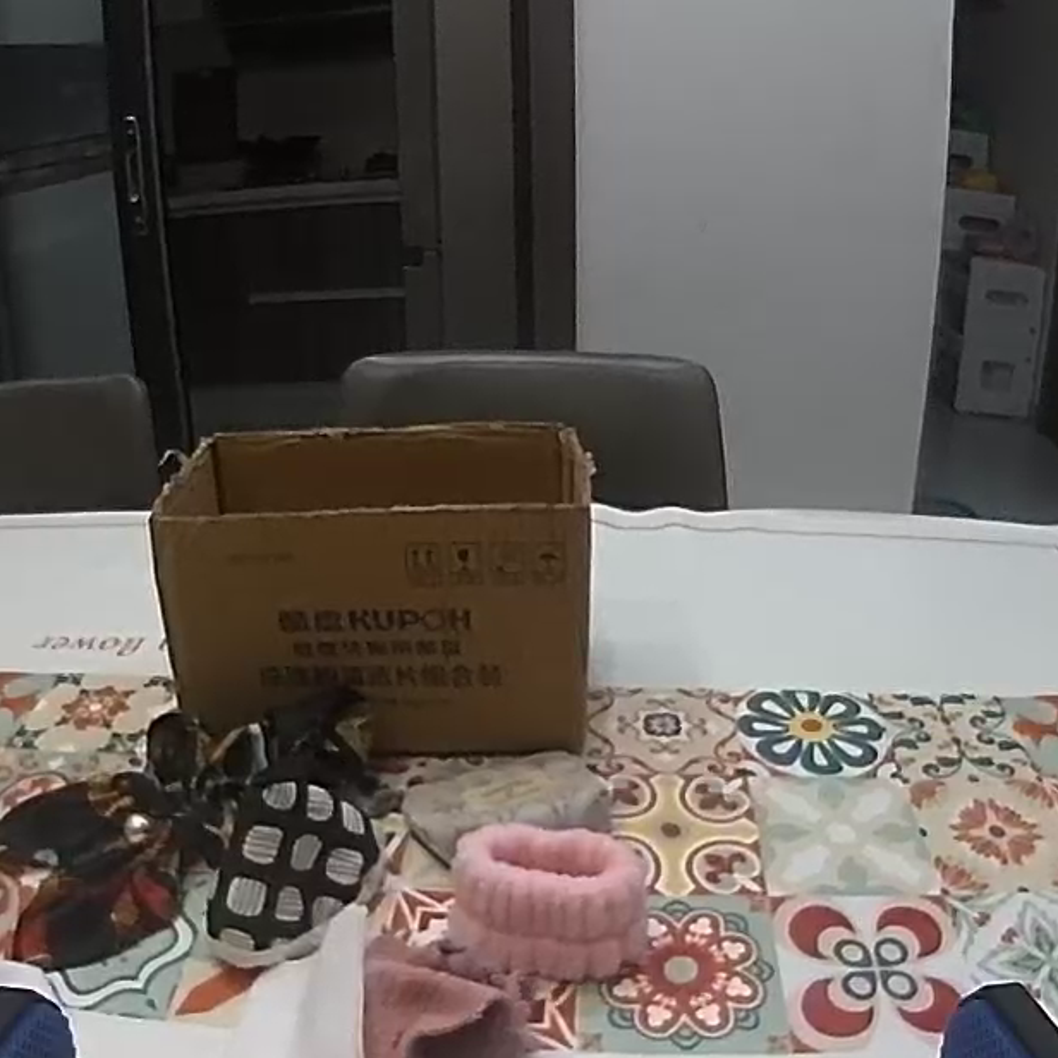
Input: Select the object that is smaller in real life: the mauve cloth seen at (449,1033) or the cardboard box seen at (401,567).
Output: the mauve cloth
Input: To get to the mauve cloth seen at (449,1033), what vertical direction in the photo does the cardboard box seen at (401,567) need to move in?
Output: down
